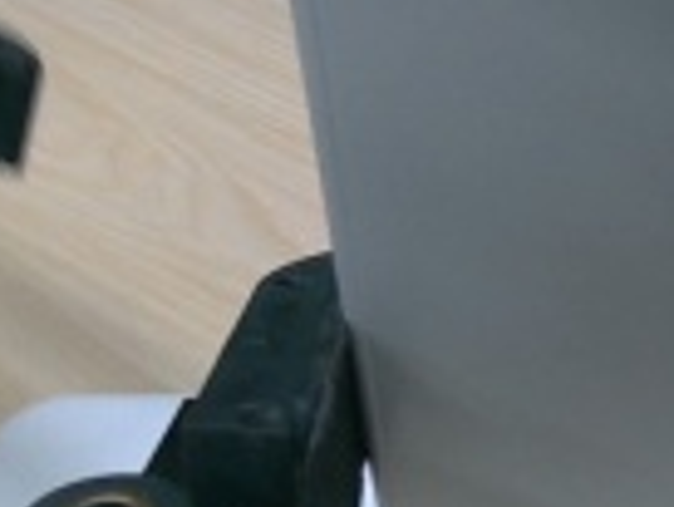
> From the camera's point of view, which is nearer: pixel column 238, row 66 or pixel column 523, row 258?
Pixel column 523, row 258
> Give the depth of pixel column 287, row 130 relative to the camera.
Around 37.4 cm
> how far is it pixel column 661, row 189 to pixel column 523, row 258
Around 1.1 cm
> If you stretched a string from pixel column 386, row 420 straight to pixel column 36, row 465, how long would it be?
Around 18.9 cm
> Could you estimate how far pixel column 386, row 420 is from the camera?
Around 9.0 cm
